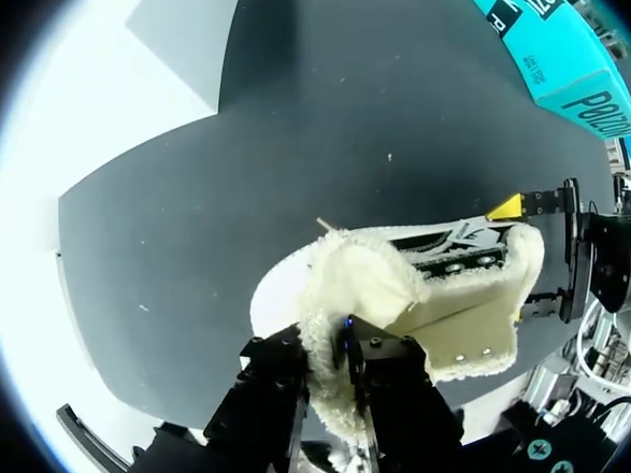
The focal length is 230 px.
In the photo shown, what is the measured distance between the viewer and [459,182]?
17.5cm

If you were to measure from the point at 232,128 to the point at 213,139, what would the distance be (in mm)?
21

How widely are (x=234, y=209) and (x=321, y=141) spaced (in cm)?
9.2

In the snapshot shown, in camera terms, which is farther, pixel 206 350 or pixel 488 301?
pixel 206 350

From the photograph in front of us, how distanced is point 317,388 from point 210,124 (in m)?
0.221

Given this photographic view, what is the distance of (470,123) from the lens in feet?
0.555

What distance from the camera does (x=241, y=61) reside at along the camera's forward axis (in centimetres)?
17.3

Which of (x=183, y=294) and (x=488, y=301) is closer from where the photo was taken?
(x=488, y=301)

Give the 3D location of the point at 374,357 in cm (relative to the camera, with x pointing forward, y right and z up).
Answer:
(7.4, 2.1, -4.5)

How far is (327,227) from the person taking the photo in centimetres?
18.0

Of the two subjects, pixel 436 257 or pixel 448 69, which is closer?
pixel 436 257

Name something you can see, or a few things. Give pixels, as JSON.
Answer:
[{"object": "fleece-lined tongue", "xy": [352, 286]}]

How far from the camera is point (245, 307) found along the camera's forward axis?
0.624 feet

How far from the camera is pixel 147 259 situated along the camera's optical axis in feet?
0.629

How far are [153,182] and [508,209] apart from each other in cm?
33.5

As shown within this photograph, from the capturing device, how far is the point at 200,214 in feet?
0.609

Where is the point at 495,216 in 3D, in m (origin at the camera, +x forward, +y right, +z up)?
(0.149, 0.153, 0.018)

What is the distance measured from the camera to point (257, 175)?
0.596ft
